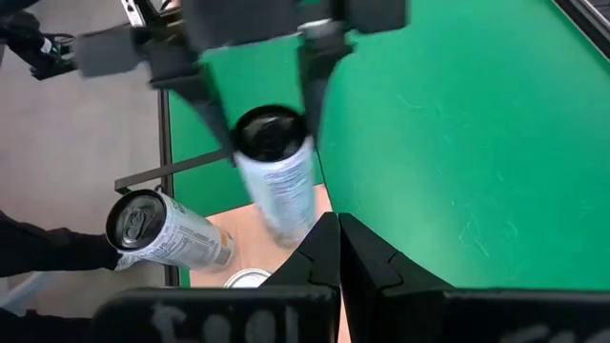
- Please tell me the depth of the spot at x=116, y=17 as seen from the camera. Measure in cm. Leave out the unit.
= 200.0
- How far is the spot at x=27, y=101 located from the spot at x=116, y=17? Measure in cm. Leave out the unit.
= 75.8
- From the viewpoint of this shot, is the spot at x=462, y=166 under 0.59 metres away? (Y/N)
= Y.
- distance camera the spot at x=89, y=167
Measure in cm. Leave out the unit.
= 156.9
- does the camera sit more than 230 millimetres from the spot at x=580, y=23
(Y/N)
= Y.
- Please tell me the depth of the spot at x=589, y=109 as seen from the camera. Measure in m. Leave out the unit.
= 0.452
